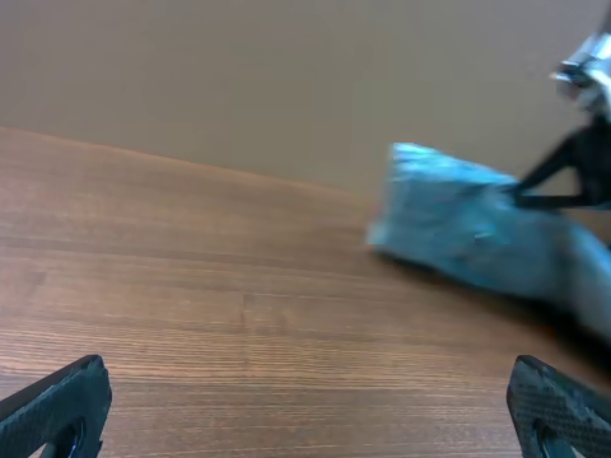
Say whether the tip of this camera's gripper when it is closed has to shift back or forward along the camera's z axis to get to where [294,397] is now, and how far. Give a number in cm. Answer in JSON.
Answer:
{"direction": "forward", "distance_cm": 20.8}

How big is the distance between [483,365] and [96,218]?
1.342 feet

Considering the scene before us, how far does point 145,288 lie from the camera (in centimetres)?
35.5

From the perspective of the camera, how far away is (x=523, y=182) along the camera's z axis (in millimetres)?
382

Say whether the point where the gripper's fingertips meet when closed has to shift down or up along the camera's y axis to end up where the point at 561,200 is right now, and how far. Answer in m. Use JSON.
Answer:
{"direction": "up", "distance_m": 0.059}

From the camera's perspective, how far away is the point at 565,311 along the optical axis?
0.503 metres

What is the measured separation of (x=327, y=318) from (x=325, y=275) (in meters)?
0.068

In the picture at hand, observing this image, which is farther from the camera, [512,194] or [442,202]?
[442,202]

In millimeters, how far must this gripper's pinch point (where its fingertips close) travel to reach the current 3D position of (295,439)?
208

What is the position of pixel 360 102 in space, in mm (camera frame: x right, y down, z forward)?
(80, -183, 595)

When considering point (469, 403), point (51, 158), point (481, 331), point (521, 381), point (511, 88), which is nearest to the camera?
point (521, 381)

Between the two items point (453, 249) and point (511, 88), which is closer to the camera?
point (453, 249)

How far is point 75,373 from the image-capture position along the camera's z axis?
84 mm

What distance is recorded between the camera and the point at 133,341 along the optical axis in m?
0.305

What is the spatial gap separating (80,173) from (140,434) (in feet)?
1.121

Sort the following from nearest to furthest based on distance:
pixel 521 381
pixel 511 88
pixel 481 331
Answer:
pixel 521 381 < pixel 481 331 < pixel 511 88

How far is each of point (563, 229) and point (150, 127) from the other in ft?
1.716

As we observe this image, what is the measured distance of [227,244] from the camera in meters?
0.445

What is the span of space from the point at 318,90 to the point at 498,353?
0.399m

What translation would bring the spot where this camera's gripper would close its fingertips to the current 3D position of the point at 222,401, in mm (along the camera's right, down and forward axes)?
(-58, 84, 188)

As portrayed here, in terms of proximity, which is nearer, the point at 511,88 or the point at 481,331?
the point at 481,331

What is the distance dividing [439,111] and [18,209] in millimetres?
553

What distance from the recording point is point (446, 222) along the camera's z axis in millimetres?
463

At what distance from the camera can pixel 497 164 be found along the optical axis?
2.292 ft

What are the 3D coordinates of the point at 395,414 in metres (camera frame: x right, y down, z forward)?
(0.069, 0.142, 0.315)

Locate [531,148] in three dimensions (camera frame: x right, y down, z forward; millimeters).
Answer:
(384, -137, 691)

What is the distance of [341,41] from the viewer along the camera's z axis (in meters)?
0.544
